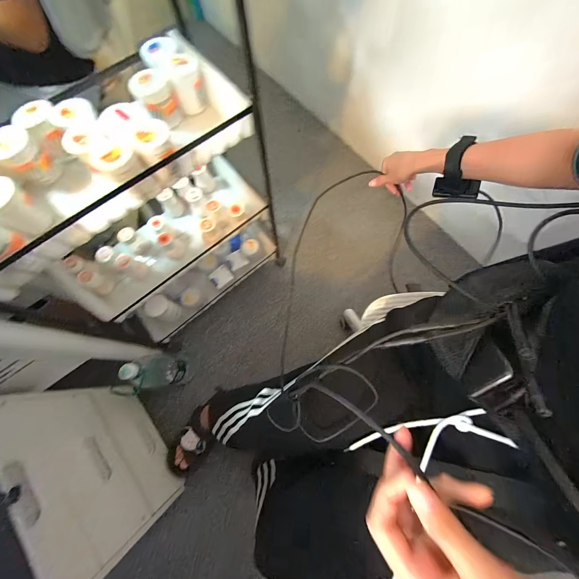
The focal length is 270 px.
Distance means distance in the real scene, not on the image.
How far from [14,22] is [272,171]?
2.560 ft

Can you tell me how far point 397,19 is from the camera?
73.8 centimetres

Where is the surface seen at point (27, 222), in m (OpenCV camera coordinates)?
(-0.378, -0.098, 0.390)

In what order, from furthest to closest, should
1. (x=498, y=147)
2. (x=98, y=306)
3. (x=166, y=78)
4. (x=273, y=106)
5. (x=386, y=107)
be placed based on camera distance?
(x=273, y=106)
(x=386, y=107)
(x=98, y=306)
(x=166, y=78)
(x=498, y=147)

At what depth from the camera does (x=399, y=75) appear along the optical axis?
0.851 metres

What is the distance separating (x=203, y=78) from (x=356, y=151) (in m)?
0.832

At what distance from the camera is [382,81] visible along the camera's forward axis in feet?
2.957

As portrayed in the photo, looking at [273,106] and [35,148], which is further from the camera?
[273,106]

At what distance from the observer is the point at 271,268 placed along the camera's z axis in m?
1.016

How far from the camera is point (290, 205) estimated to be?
1.109m

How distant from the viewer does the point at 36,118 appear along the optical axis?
0.398 metres

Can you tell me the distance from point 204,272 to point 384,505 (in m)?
0.813

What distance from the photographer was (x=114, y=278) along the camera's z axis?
0.647 meters

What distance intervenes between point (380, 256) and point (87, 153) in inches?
36.04

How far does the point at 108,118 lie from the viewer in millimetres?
395

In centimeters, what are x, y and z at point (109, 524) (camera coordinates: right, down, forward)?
(-35.1, 45.8, 53.1)

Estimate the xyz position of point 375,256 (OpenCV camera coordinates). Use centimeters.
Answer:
(33.9, -12.9, 103.0)

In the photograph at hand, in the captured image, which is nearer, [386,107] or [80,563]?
[80,563]

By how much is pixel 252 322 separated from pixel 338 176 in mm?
716

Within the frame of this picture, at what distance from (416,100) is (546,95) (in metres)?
0.357

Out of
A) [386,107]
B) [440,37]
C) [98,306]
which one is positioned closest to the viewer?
[98,306]

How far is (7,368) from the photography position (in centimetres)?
48.9

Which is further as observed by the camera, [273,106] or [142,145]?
[273,106]
